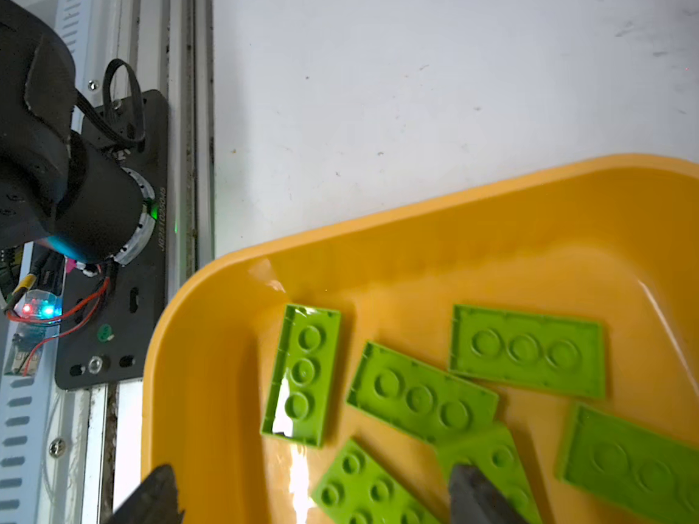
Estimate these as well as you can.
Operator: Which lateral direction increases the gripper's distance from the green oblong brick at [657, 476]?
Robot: left
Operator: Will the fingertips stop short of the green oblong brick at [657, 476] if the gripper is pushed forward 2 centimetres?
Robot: Yes
